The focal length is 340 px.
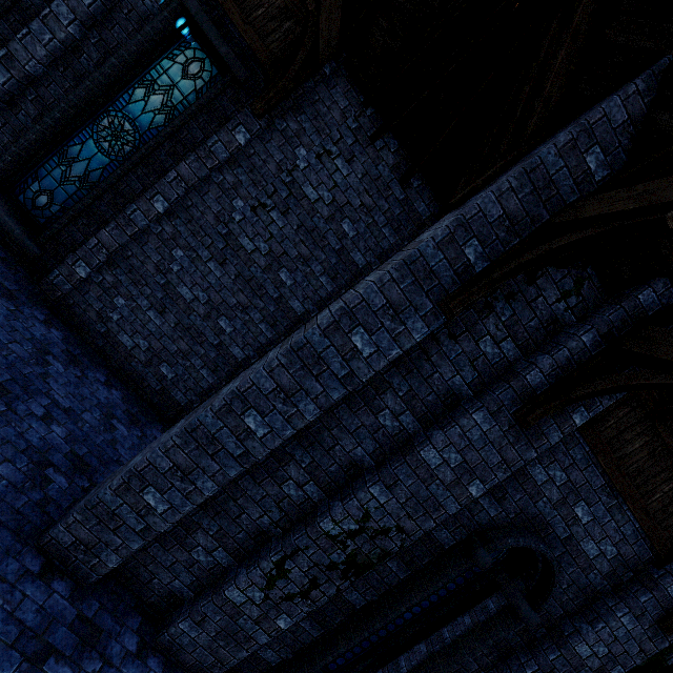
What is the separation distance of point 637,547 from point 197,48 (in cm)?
1081

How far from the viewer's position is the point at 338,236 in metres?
6.57

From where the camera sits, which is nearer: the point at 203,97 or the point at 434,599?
the point at 434,599

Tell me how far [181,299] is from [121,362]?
5.93 ft

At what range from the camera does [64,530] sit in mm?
3855

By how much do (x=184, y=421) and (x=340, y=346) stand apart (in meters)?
2.20

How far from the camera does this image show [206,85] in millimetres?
6305

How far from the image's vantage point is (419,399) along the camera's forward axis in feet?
13.5

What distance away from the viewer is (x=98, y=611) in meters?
3.98

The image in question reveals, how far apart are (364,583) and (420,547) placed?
0.92 metres

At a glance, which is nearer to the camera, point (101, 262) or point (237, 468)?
point (237, 468)

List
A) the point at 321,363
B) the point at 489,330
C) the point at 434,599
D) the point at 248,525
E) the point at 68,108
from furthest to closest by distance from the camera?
the point at 68,108, the point at 434,599, the point at 248,525, the point at 489,330, the point at 321,363

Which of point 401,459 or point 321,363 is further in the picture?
point 401,459

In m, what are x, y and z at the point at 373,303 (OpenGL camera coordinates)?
(0.39, 0.35, -3.55)

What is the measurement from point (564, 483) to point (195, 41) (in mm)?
9398

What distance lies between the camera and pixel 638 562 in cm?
482

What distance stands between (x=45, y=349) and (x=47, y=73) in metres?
4.85

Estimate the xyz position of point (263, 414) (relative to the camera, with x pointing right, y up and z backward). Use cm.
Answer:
(-81, -87, -372)

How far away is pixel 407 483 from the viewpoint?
4.01 meters

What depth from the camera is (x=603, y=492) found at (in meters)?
4.55

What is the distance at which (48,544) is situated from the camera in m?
3.88

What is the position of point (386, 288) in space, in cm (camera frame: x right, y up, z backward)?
(52, 50, -353)

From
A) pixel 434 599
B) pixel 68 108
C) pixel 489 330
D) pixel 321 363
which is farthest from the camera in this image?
pixel 68 108
